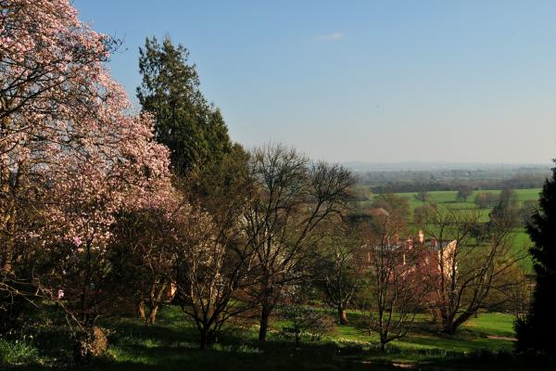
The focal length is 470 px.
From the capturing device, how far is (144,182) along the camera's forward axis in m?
17.6

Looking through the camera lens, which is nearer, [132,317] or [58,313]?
[58,313]

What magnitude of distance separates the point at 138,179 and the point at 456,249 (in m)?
31.6

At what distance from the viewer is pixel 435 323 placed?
4184 centimetres

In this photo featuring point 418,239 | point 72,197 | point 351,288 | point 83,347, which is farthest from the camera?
point 351,288

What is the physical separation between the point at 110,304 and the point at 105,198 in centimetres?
543

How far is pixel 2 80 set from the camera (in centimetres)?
1102

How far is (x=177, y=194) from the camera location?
22.4m

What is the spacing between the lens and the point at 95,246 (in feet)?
53.3

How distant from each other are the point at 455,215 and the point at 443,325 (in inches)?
377

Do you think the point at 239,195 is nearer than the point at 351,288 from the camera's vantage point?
Yes

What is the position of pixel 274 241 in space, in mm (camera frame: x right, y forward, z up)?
(-177, 25578, -3065)

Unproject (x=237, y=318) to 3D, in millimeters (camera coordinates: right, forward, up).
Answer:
(-2036, 23625, -6715)

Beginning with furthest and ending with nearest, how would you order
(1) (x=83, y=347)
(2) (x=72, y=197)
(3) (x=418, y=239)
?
(3) (x=418, y=239) → (2) (x=72, y=197) → (1) (x=83, y=347)

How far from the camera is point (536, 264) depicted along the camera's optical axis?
20656 mm

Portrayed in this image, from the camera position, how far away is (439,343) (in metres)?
34.3

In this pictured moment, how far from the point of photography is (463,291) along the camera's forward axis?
41656mm

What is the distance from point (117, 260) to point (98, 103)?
8839 mm

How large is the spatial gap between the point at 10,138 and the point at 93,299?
23.8 feet

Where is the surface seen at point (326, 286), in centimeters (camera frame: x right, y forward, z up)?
(441, 4244, -912)

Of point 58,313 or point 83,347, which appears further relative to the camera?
point 58,313

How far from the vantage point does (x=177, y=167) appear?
29719mm

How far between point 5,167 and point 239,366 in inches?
319
